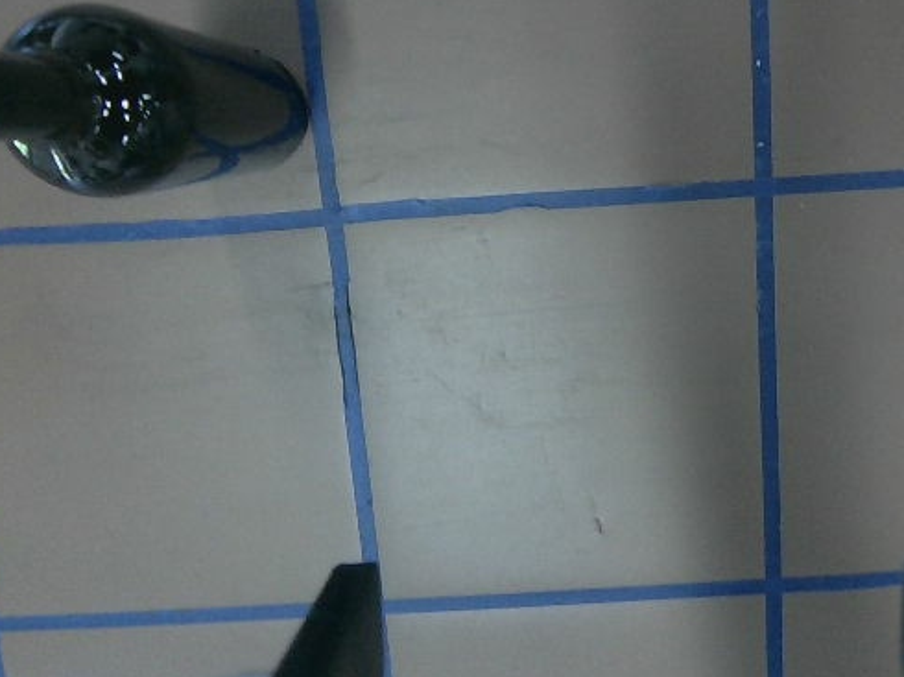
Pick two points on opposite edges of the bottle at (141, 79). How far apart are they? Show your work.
Actual span ≈ 6.3 cm
Endpoints: (141, 17), (141, 189)
Span in the image = 189 - 17 = 172 px
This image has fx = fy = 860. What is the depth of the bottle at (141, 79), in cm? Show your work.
Depth = focal length · actual span / span in the image = 860 · 6.3 / 172 = 31.5 cm
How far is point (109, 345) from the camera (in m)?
0.488
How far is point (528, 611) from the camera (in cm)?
51.5
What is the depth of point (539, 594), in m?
0.514
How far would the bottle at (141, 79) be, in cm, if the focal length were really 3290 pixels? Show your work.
Depth = focal length · actual span / span in the image = 3290 · 6.3 / 172 = 120.5 cm
